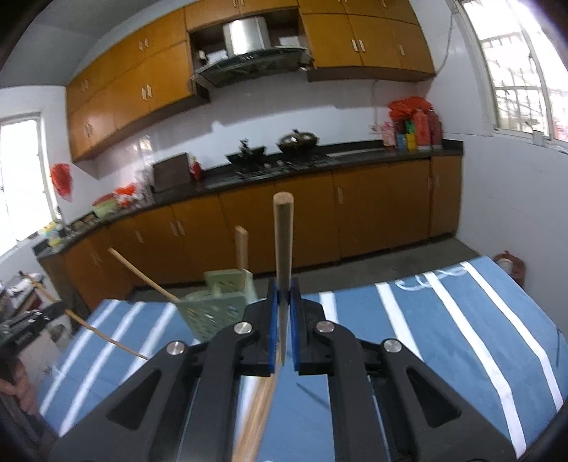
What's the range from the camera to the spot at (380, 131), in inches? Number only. 70
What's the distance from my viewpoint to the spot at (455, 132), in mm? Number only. 1267
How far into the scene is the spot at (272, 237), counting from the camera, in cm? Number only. 155
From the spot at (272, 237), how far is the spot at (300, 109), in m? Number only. 1.16
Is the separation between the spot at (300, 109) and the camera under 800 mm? Nope
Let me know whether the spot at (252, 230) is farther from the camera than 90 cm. Yep
